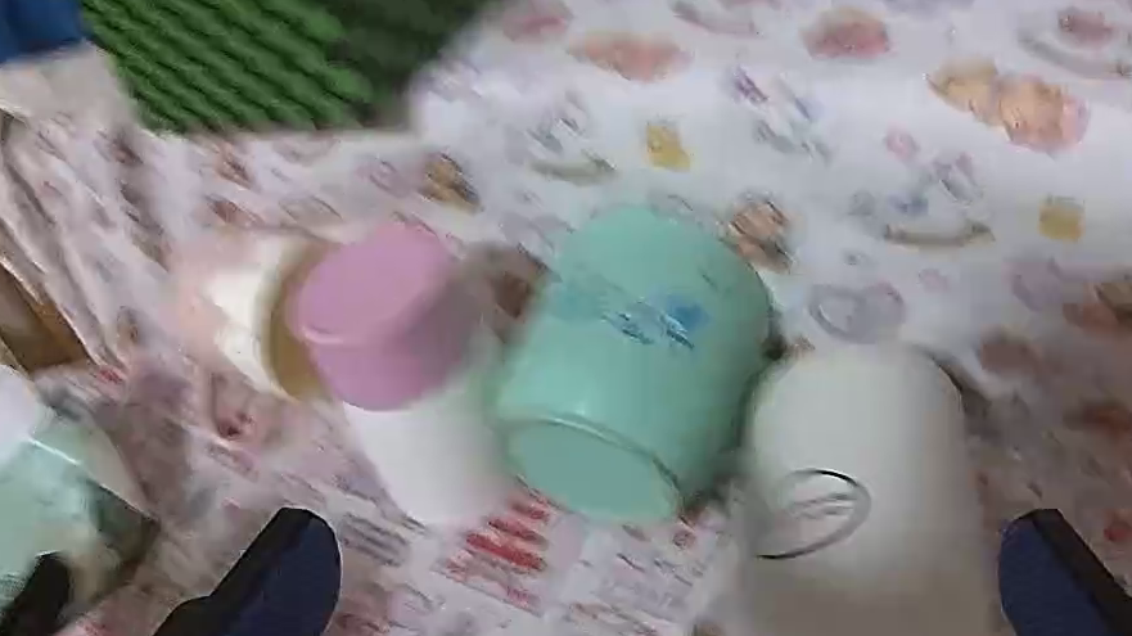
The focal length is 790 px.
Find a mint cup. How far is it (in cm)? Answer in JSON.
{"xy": [628, 362], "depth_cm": 25.7}
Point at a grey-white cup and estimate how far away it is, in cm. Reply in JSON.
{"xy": [857, 540], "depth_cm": 19.7}
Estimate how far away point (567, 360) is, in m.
0.26
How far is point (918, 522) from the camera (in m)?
0.20
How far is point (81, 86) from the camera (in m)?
0.40
